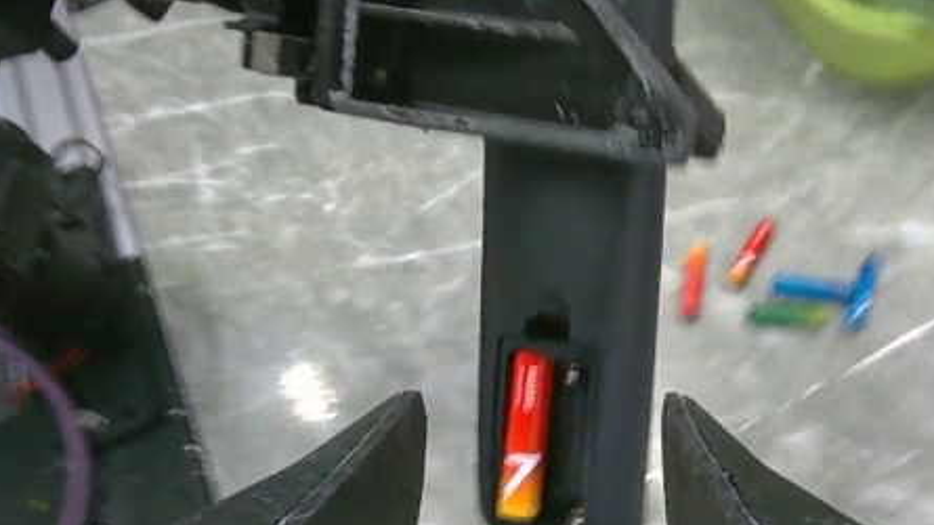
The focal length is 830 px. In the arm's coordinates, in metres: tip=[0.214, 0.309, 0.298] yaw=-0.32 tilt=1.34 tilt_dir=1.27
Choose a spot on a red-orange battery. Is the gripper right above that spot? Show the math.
Red-orange battery: pixel (534, 368)
Going straight down, the gripper lands at: (578, 503)
Error right in the image ~ -0.009 m
Error up in the image ~ 0.028 m
Image right, in the arm's axes = (cos(yaw), sin(yaw)) = (cos(-0.32), sin(-0.32)) = (0.949, -0.315)
Image up, in the arm's axes = (-sin(yaw), cos(yaw)) = (0.315, 0.949)
Move = error right * image right + error up * image up = -0.009 * (0.949, -0.315) + 0.028 * (0.315, 0.949) = (0.000, 0.029) m
New position = tip + move = (0.214, 0.309) + (0.000, 0.029) = (0.214, 0.338) m
Distance to move = sqrt(0.000**2 + 0.029**2) = 0.029 m
Lined up (within 0.02 m)? 0.029 >= 0.02, so no
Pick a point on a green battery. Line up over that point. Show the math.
Green battery: pixel (771, 313)
Going straight down, the gripper lands at: (578, 503)
Error right in the image ~ 0.086 m
Error up in the image ~ 0.152 m
Image right, in the arm's axes = (cos(yaw), sin(yaw)) = (cos(-0.32), sin(-0.32)) = (0.949, -0.315)
Image up, in the arm's axes = (-sin(yaw), cos(yaw)) = (0.315, 0.949)
Move = error right * image right + error up * image up = 0.086 * (0.949, -0.315) + 0.152 * (0.315, 0.949) = (0.129, 0.117) m
New position = tip + move = (0.214, 0.309) + (0.129, 0.117) = (0.343, 0.426) m
Distance to move = sqrt(0.129**2 + 0.117**2) = 0.174 m
Lined up before the move (within 0.02 m)? 0.174 >= 0.02, so no
